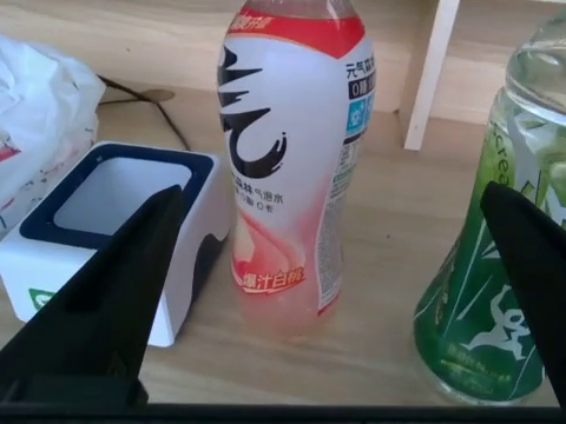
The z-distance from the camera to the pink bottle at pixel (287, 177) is 16 centimeters.
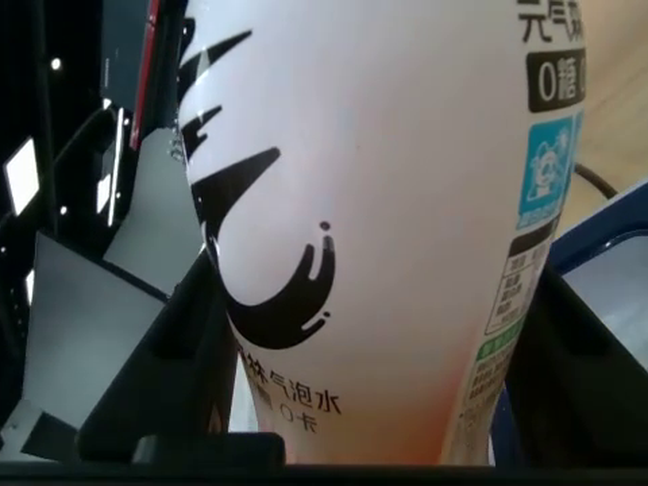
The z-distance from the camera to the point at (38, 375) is 80 centimeters.
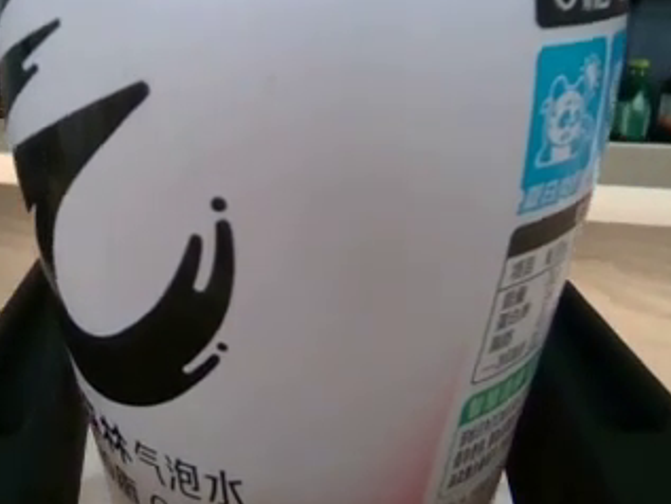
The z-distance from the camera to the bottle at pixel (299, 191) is 6 centimeters.
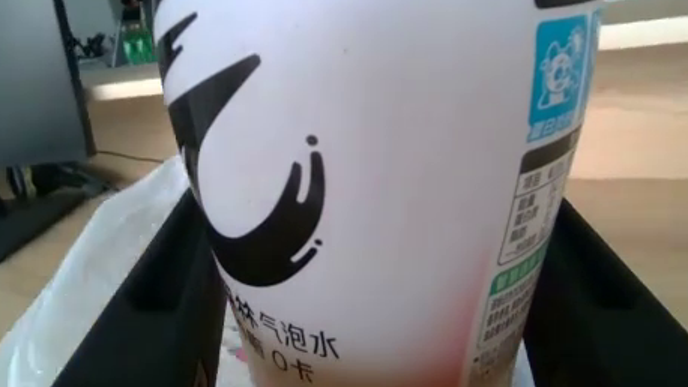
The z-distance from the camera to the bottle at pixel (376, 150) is 6 centimeters.
